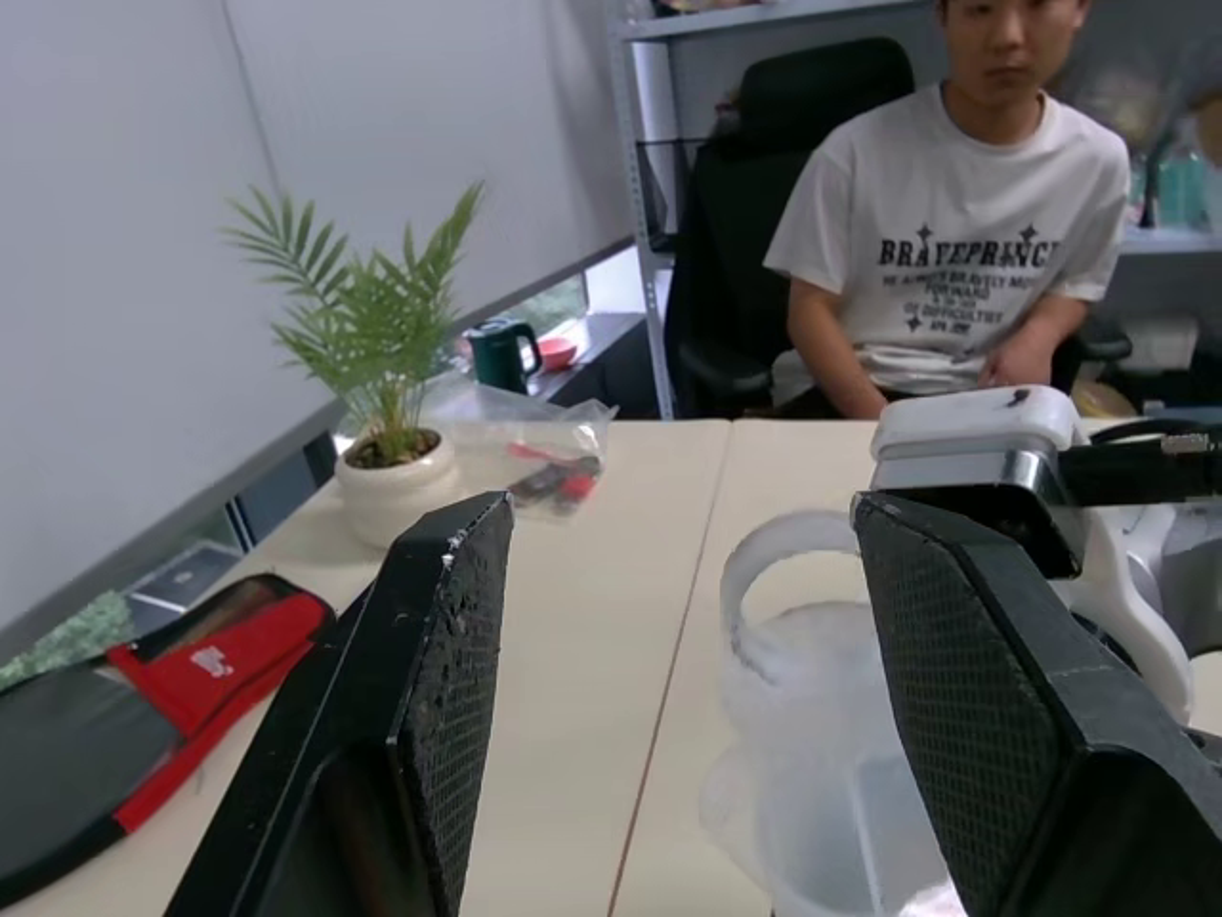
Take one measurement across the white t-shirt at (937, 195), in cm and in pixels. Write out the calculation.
Actual size ≈ 37.4 cm
Endpoints: (863, 115), (1034, 300)
Size in the image = sqrt((1034 - 863)^2 + (300 - 115)^2) = 252 px
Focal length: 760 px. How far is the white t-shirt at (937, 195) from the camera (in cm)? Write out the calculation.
Depth = focal length * actual size / size in the image = 760 * 37.4 / 252 = 112.8 cm
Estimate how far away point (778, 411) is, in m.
1.233
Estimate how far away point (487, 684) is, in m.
0.087
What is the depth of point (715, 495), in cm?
63.3
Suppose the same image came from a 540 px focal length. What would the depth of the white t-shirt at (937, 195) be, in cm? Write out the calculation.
Depth = focal length * actual size / size in the image = 540 * 37.4 / 252 = 80.1 cm
